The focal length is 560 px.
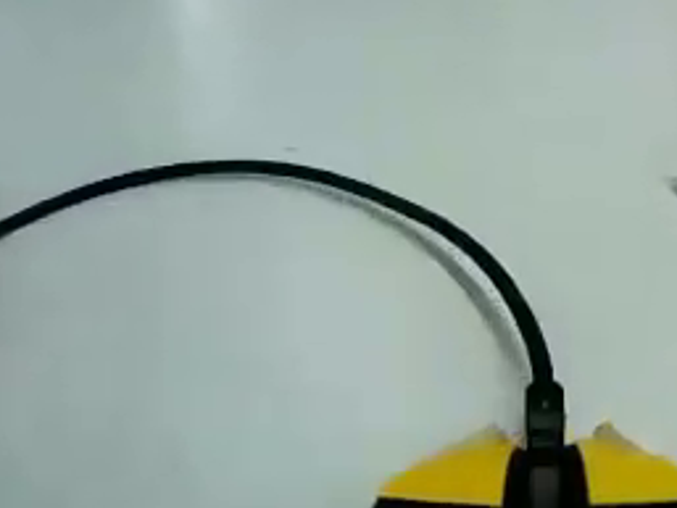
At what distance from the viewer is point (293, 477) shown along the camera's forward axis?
0.132 metres

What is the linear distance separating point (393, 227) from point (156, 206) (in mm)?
101

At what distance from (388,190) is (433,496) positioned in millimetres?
156

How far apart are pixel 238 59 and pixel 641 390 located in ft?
1.041

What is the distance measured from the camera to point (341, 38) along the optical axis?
1.256ft

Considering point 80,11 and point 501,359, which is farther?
point 80,11

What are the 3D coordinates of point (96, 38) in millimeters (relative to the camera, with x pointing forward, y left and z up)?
(423, 223, 167)

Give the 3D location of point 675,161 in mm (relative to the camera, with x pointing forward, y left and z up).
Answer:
(232, -163, 43)

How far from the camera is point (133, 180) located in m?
0.240

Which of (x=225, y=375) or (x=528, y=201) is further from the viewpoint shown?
(x=528, y=201)

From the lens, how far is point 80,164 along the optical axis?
0.845 feet

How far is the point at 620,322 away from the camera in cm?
15.9

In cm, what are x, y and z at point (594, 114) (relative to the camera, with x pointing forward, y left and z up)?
(27.5, -13.9, 7.7)

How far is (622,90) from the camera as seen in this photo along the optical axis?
300mm

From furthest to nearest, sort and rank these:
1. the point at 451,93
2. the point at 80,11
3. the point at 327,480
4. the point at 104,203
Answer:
the point at 80,11, the point at 451,93, the point at 104,203, the point at 327,480

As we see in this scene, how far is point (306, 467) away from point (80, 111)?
263 mm

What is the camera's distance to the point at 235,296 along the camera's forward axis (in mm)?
184

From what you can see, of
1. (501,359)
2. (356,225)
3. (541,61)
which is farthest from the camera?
(541,61)

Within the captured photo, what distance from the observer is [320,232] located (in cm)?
20.7

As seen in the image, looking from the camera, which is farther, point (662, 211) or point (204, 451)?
point (662, 211)

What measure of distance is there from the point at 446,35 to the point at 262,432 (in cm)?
33.4

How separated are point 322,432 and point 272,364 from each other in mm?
28

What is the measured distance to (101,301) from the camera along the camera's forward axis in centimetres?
18.4
